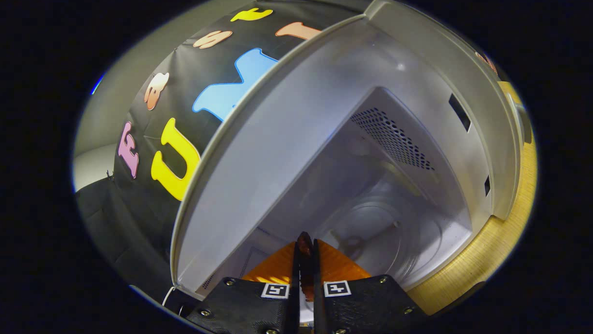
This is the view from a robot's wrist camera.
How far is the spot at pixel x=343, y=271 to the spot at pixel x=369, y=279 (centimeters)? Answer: Around 2.1 centimeters.
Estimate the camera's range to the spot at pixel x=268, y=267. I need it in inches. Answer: Around 3.3 inches.
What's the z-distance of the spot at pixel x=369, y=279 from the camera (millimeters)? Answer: Around 57 millimeters.
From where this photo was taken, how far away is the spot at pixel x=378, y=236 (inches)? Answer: Around 7.4 inches.
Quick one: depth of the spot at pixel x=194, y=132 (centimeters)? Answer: Around 46.4 centimeters.
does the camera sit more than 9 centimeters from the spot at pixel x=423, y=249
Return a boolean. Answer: True
